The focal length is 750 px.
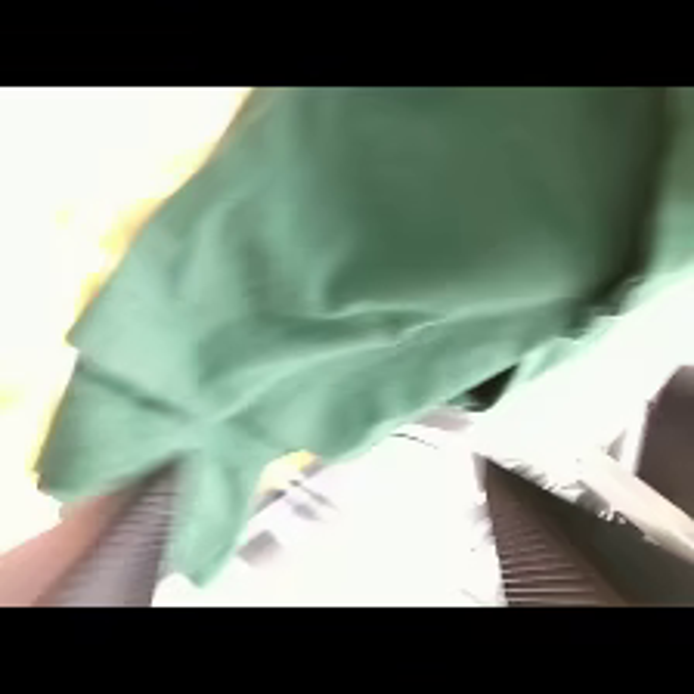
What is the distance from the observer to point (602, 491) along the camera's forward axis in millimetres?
545

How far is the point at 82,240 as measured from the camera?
0.747 ft

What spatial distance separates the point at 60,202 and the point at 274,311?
72 millimetres

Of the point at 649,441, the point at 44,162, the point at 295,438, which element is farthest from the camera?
the point at 649,441

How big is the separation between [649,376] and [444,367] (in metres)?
0.46

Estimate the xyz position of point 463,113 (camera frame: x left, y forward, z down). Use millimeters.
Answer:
(-43, 227, -75)

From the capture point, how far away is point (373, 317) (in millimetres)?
248

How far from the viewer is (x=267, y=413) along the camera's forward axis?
281mm

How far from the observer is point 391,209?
231 millimetres

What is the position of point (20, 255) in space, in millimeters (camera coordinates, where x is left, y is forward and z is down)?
(88, 216, -30)

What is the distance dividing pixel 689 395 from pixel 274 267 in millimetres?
547

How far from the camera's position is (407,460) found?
0.43 metres

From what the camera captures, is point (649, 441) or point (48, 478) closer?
point (48, 478)

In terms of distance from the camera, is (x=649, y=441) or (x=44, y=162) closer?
(x=44, y=162)

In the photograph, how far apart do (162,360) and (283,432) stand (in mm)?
64

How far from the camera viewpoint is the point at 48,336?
0.23m

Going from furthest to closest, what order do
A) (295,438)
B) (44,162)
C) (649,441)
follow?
(649,441)
(295,438)
(44,162)

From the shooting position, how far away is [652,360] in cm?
67.7

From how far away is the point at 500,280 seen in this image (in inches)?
9.36

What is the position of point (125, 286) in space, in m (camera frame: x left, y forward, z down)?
(0.061, 0.229, -0.022)

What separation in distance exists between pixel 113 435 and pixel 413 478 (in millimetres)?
224

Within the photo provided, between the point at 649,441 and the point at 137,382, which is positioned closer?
the point at 137,382

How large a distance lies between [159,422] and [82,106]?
10.8 cm
